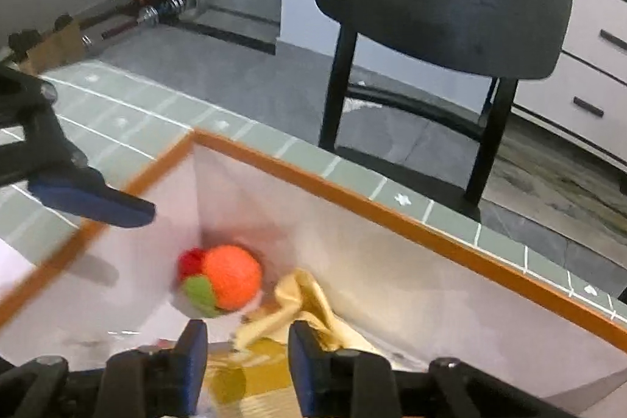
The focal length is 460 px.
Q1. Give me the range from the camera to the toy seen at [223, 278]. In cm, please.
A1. 28.0 cm.

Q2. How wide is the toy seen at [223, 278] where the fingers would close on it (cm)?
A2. 5.3 cm.

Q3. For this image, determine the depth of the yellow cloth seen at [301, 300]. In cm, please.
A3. 27.6 cm.

